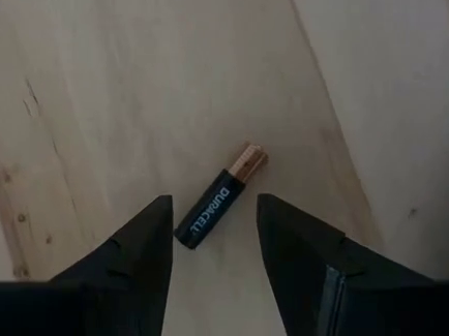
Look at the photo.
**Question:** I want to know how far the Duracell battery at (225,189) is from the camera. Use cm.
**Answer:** 12

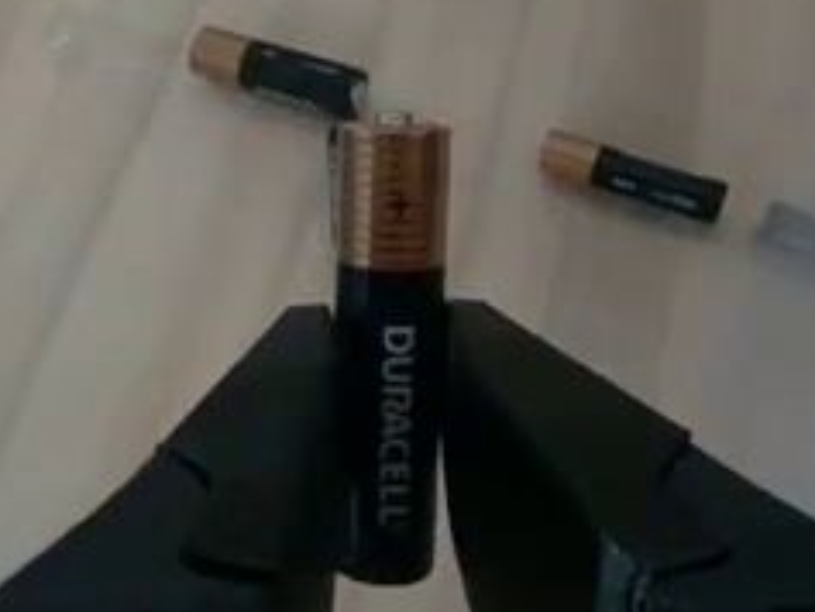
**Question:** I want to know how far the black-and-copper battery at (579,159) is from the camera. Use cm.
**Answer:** 27

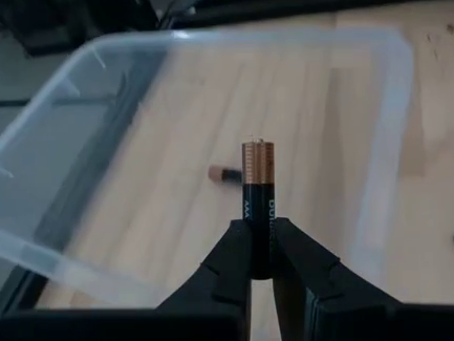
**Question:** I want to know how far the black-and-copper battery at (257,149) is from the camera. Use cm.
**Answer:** 11

